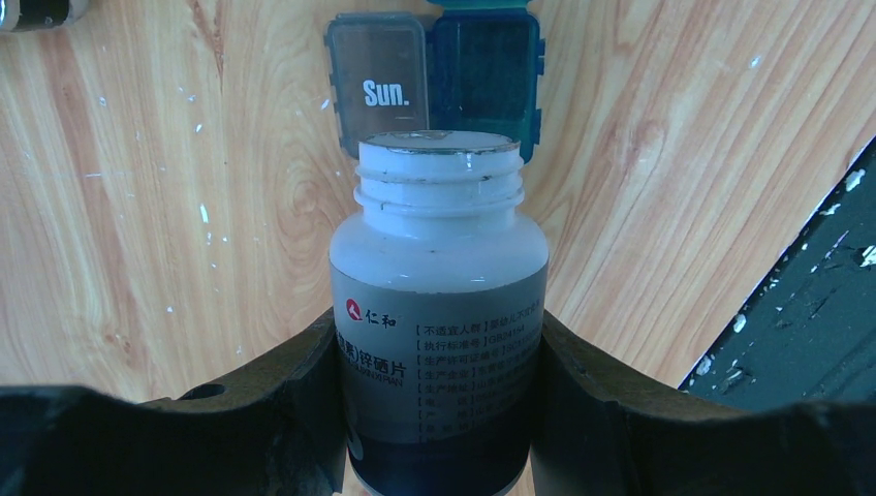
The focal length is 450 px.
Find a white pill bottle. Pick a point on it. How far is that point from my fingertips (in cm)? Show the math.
Where the fingertips would meet: at (441, 304), depth ~ 14.9 cm
White pill bottle: at (439, 253), depth ~ 8.5 cm
Forward = object depth - fingertip depth = 8.5 - 14.9 = -6.4 cm
Right of the fingertips ~ 0.0 cm
Down from the fingertips ~ -1.7 cm
Total distance = sqrt(forward**2 + right**2 + down**2) = sqrt((-6.4)**2 + 0.0**2 + (-1.7)**2) = 6.6 cm
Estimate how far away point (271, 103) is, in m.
0.16
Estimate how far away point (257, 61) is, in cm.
14.9
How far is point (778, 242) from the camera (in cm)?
14.4
